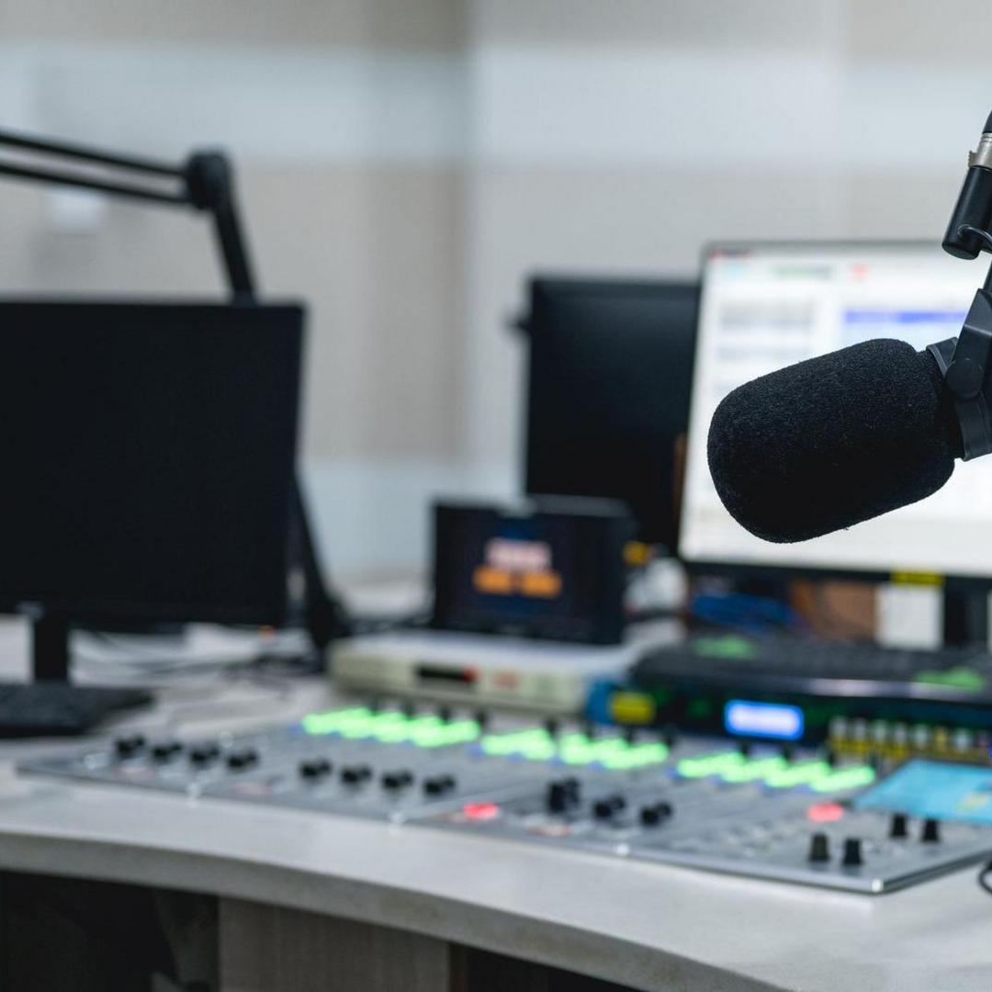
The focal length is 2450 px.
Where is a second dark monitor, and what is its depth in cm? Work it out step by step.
Pixel: (610, 394)
Endpoints: (603, 281), (641, 539)
Span in pixels = √((641 − 603)² + (539 − 281)²) = 261 px
Actual span ≈ 29.6 cm
Depth = focal length × actual span / span in pixels = 2450 × 29.6 / 261 = 277.9 cm
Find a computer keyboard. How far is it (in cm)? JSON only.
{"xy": [888, 673], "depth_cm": 235.8}
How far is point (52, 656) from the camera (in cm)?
260.5
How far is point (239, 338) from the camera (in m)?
2.545
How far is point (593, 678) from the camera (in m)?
2.504
